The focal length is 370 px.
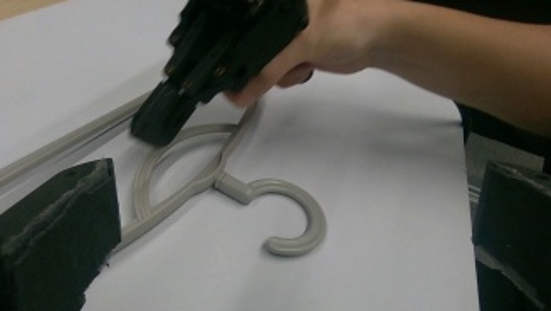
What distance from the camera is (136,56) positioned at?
386mm

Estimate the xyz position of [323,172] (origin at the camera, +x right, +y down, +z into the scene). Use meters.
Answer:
(0.040, 0.014, 0.306)

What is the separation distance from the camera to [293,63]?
0.247 m

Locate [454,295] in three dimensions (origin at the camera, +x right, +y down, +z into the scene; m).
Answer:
(0.116, 0.091, 0.241)

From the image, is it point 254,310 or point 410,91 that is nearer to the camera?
point 254,310

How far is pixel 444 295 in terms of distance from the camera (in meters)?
0.240

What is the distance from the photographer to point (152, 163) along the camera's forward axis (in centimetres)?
27.0

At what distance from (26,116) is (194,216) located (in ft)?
0.541

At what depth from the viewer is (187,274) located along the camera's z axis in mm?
213

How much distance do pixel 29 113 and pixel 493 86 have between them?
37.0 centimetres

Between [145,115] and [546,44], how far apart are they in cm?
29.6

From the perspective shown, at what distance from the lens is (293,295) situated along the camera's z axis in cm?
21.7

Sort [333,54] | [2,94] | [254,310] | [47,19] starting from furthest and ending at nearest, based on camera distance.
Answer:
1. [47,19]
2. [2,94]
3. [333,54]
4. [254,310]

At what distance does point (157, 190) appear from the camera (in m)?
0.254

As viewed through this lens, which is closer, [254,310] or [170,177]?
[254,310]

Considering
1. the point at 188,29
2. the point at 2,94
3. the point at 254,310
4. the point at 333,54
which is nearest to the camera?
the point at 254,310

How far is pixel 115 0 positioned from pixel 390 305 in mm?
484

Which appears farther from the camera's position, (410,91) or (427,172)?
(410,91)

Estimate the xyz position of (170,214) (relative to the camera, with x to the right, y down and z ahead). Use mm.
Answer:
(-70, 39, 242)

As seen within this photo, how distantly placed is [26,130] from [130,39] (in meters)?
0.180

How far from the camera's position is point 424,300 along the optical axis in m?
0.234

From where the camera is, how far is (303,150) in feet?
1.056

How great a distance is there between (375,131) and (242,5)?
206 millimetres
